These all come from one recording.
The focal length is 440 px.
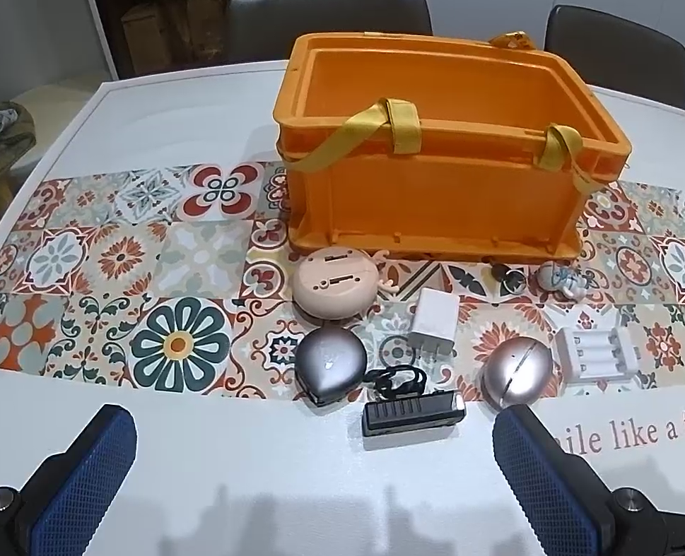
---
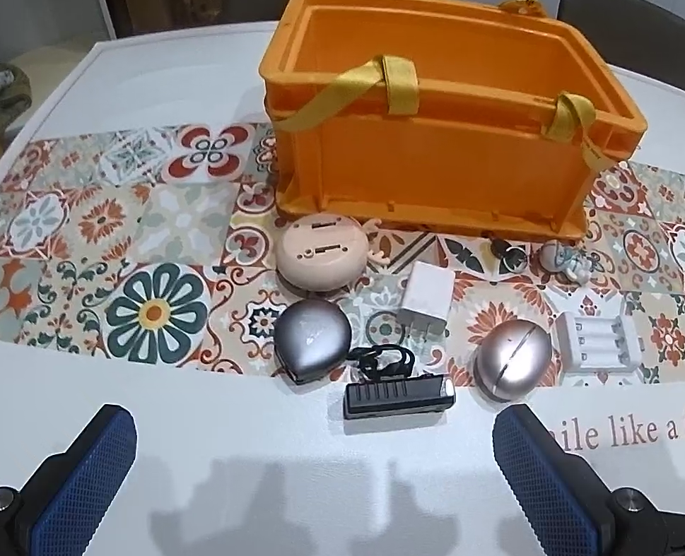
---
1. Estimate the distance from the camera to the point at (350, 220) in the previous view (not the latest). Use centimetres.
Approximately 38.9 cm.
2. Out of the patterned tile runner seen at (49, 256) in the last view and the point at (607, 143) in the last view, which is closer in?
The point at (607, 143) in the last view.
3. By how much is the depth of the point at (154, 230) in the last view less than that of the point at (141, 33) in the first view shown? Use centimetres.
67.4 cm.
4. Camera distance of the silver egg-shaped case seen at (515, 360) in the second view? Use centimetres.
Approximately 28.2 cm.
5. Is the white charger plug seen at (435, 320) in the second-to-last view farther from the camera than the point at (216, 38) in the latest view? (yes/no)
No.
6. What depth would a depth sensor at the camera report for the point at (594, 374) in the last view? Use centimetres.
Approximately 30.6 cm.
